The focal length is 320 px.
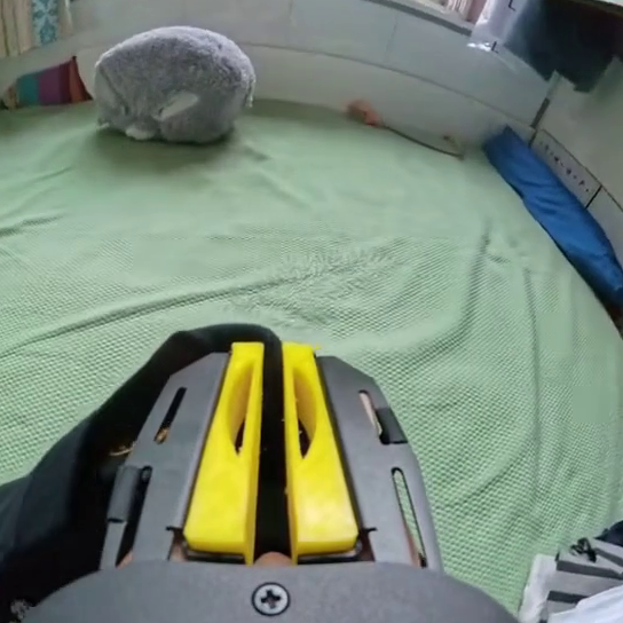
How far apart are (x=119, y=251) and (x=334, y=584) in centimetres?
47.8

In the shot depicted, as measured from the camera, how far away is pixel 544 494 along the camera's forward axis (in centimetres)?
29.4

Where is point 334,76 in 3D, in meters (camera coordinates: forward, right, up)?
(0.842, 0.084, 0.717)

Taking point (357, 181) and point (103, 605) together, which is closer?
point (103, 605)

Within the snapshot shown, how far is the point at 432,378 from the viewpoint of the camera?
1.194 feet

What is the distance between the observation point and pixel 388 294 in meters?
0.444

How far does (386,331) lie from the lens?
0.398 m

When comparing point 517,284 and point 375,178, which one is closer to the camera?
point 517,284

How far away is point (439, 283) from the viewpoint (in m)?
0.480

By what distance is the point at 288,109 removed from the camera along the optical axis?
85.9 centimetres

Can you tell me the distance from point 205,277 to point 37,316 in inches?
9.04

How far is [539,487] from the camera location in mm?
299

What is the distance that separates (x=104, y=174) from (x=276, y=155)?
14.14 inches

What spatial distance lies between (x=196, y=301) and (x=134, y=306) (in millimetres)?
77

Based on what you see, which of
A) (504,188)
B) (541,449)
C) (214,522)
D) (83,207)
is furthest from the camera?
(504,188)

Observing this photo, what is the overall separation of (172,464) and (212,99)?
703mm

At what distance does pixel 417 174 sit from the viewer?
724 mm

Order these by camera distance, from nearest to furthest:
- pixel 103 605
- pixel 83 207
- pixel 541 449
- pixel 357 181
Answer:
pixel 103 605
pixel 541 449
pixel 83 207
pixel 357 181

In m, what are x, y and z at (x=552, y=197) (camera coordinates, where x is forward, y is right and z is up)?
(0.732, 0.670, 0.335)

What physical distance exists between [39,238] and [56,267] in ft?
0.318

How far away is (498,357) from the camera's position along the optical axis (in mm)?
411

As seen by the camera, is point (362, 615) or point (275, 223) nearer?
point (362, 615)

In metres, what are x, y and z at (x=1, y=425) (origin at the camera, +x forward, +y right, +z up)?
(0.222, -0.328, -0.109)
